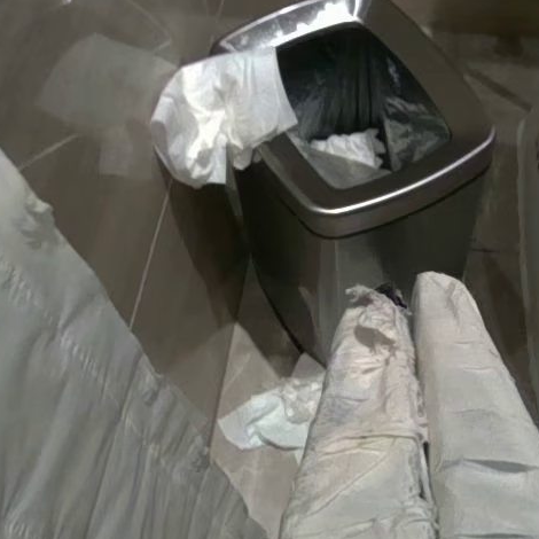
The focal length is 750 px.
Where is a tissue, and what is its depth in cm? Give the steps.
Location: (225, 112)
Endpoints: (152, 140), (287, 98)
Size in the image = sqrt((287 - 152)**2 + (140 - 98)**2) = 141 px
Actual size ~ 10.4 cm
Distance from the camera = focal length * actual size / size in the image = 750 * 10.4 / 141 = 55.3 cm
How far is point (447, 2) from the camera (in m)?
1.03
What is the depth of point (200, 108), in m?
0.57
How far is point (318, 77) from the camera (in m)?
0.69
